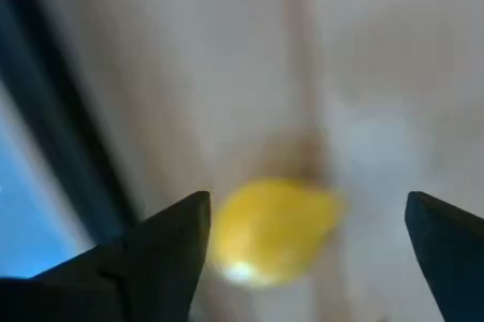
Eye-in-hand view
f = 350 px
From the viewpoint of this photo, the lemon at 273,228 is 6.0 inches away.
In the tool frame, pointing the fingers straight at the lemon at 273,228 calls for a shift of 0.6 inches to the left and 1.1 inches down.
